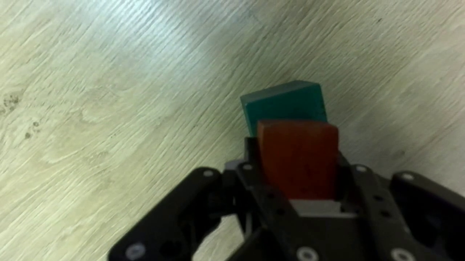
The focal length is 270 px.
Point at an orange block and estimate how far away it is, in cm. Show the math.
Pixel: (298, 142)
Edges: (261, 159), (336, 159)
Apparent size = 336 - 261 = 75 px
Real size ~ 3.9 cm
Depth = focal length * real size / apparent size = 270 * 3.9 / 75 = 14.0 cm
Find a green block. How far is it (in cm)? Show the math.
Pixel: (291, 100)
Edges: (244, 114), (323, 98)
Apparent size = sqrt((323 - 244)**2 + (114 - 98)**2) = 81 px
Real size ~ 5.1 cm
Depth = focal length * real size / apparent size = 270 * 5.1 / 81 = 17.0 cm
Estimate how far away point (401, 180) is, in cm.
11.7
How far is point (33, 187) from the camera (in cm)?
23.0
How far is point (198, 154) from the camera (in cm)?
23.2
